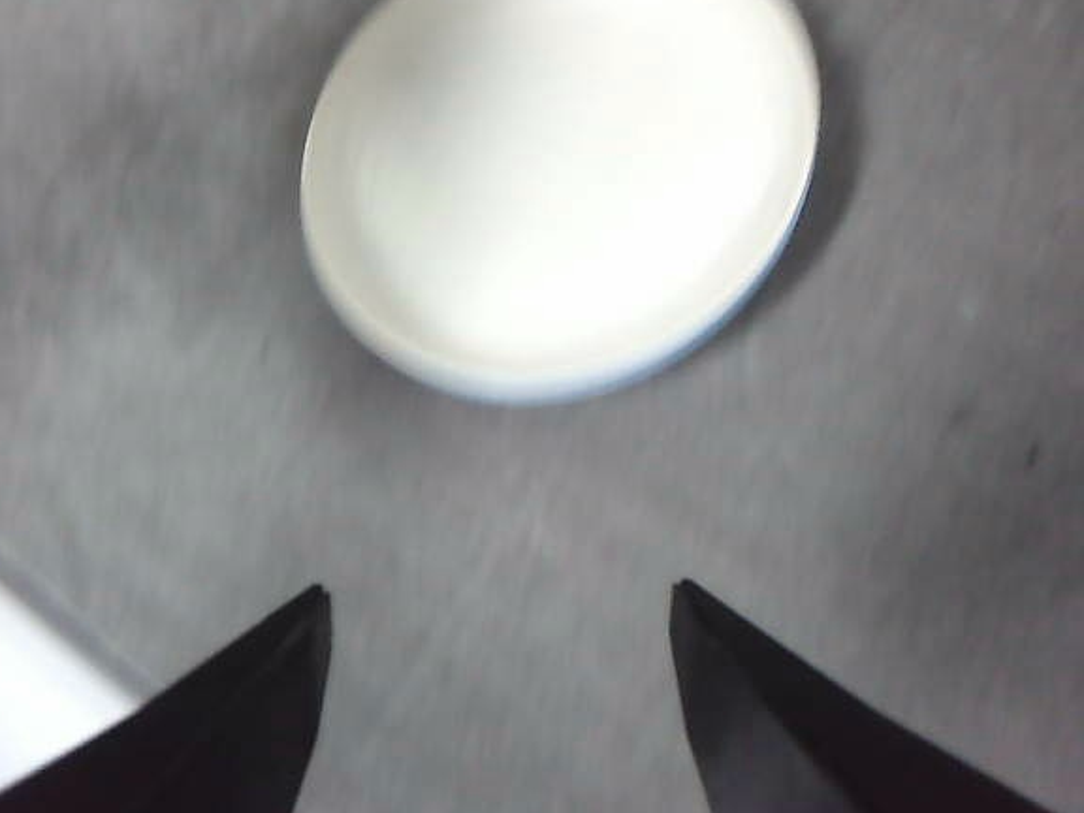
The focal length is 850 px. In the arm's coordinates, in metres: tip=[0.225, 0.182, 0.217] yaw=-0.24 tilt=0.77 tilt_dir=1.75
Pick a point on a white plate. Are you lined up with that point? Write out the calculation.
White plate: pixel (559, 160)
Spot straight below the gripper: (700, 658)
Error right in the picture ~ -0.041 m
Error up in the picture ~ 0.197 m
Picture right, in the arm's axes = (cos(yaw), sin(yaw)) = (cos(-0.24), sin(-0.24)) = (0.971, -0.238)
Picture up, in the arm's axes = (-sin(yaw), cos(yaw)) = (0.238, 0.971)
Move = error right * picture right + error up * picture up = -0.041 * (0.971, -0.238) + 0.197 * (0.238, 0.971) = (0.007, 0.201) m
Goal = tip + move = (0.225, 0.182) + (0.007, 0.201) = (0.232, 0.383) m
Distance to move = sqrt(0.007**2 + 0.201**2) = 0.201 m
Lined up (within 0.02 m)? 0.201 >= 0.02, so no
